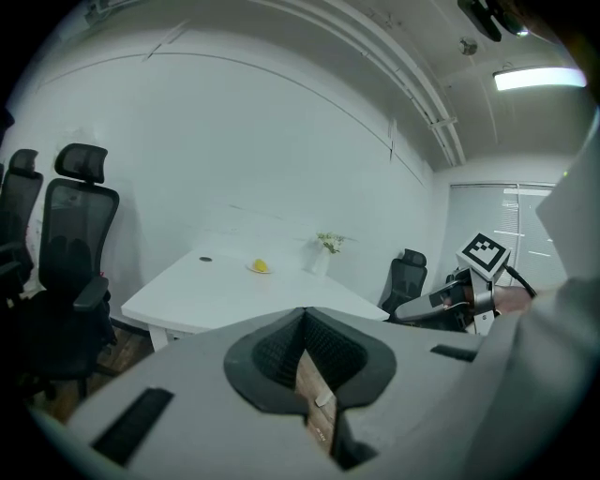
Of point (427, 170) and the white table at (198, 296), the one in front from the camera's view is the white table at (198, 296).
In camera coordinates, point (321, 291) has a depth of 70.3 centimetres.
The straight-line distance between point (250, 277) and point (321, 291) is 35.8 centimetres.
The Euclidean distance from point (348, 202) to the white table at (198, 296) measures 114.9 centimetres.
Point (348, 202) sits 112.8 centimetres from the camera.
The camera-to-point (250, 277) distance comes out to 63.8 centimetres.
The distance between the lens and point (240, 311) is 37.1 centimetres.
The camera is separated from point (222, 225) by 78.2 centimetres.
